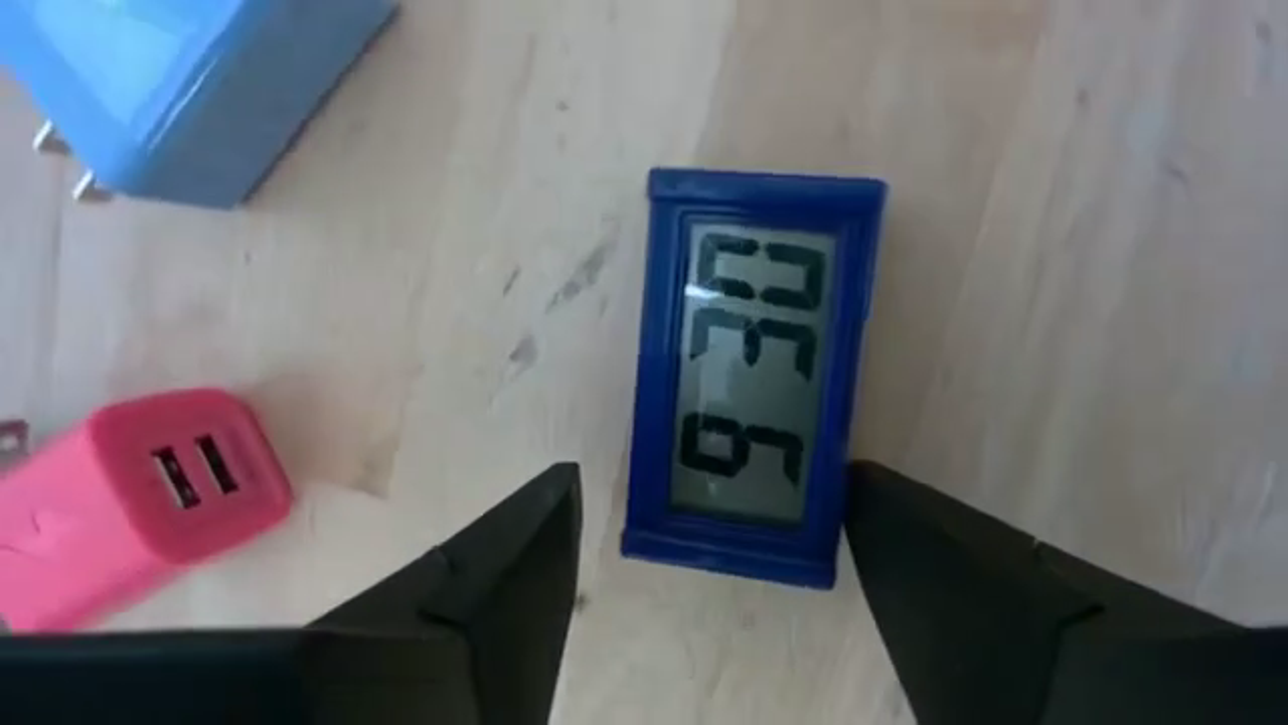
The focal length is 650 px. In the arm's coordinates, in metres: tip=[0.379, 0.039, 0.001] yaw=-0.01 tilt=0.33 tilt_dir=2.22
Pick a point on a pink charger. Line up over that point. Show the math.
Pink charger: pixel (139, 534)
Where the gripper would land: (709, 482)
Gap right in the image ≈ -0.094 m
Gap up in the image ≈ -0.008 m
Image right, in the arm's axes = (cos(yaw), sin(yaw)) = (cos(-0.01), sin(-0.01)) = (1.000, -0.010)
Image up, in the arm's axes = (-sin(yaw), cos(yaw)) = (0.010, 1.000)
Move = gap right · image right + gap up · image up = -0.094 · (1.000, -0.010) + (-0.008) · (0.010, 1.000) = (-0.094, -0.007) m
Goal = tip + move = (0.379, 0.039) + (-0.094, -0.007) = (0.285, 0.032) m
Length of the move = √((-0.094)² + (-0.007)²) = 0.094 m
Lined up before the move (within 0.02 m)? 0.094 ≥ 0.02, so no
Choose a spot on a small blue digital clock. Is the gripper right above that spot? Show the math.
Small blue digital clock: pixel (755, 373)
Where the gripper would land: (709, 482)
Gap right in the image ≈ 0.008 m
Gap up in the image ≈ 0.020 m
Image right, in the arm's axes = (cos(yaw), sin(yaw)) = (cos(-0.01), sin(-0.01)) = (1.000, -0.010)
Image up, in the arm's axes = (-sin(yaw), cos(yaw)) = (0.010, 1.000)
Move = gap right · image right + gap up · image up = 0.008 · (1.000, -0.010) + 0.020 · (0.010, 1.000) = (0.008, 0.020) m
Goal = tip + move = (0.379, 0.039) + (0.008, 0.020) = (0.387, 0.059) m
Length of the move = √(0.008² + 0.020²) = 0.022 m
Lined up (within 0.02 m)? 0.022 ≥ 0.02, so no
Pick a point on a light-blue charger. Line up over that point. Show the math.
Light-blue charger: pixel (202, 81)
Where the gripper would land: (709, 482)
Gap right in the image ≈ -0.083 m
Gap up in the image ≈ 0.068 m
Image right, in the arm's axes = (cos(yaw), sin(yaw)) = (cos(-0.01), sin(-0.01)) = (1.000, -0.010)
Image up, in the arm's axes = (-sin(yaw), cos(yaw)) = (0.010, 1.000)
Move = gap right · image right + gap up · image up = -0.083 · (1.000, -0.010) + 0.068 · (0.010, 1.000) = (-0.082, 0.069) m
Goal = tip + move = (0.379, 0.039) + (-0.082, 0.069) = (0.297, 0.108) m
Length of the move = √((-0.082)² + 0.069²) = 0.107 m
Lined up before the move (within 0.02 m)? 0.107 ≥ 0.02, so no
